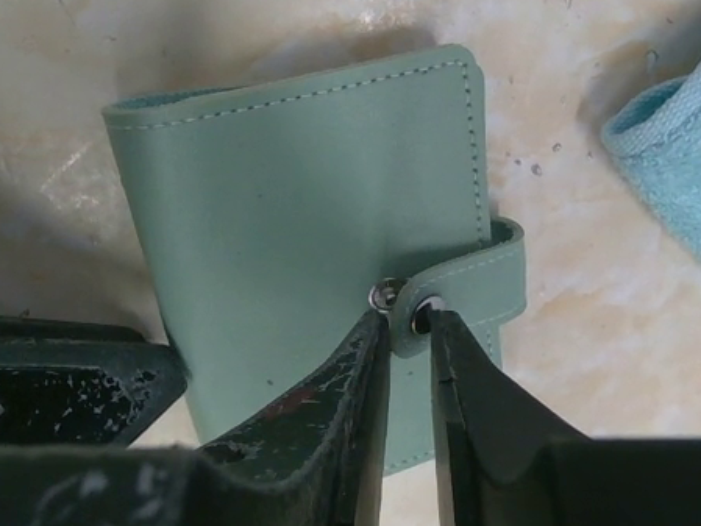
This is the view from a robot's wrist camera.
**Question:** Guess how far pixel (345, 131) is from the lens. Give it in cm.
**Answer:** 13.5 centimetres.

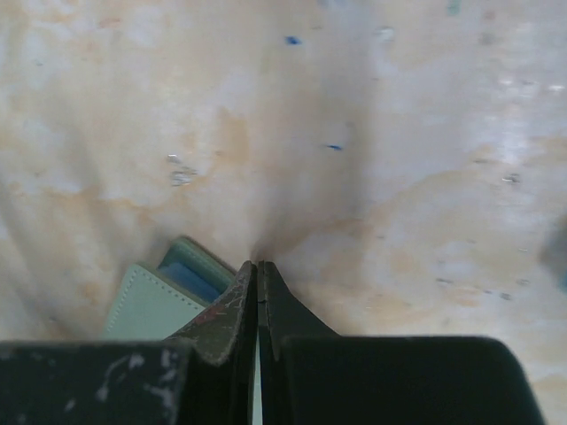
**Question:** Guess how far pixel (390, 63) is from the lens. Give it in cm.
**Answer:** 10.9 centimetres.

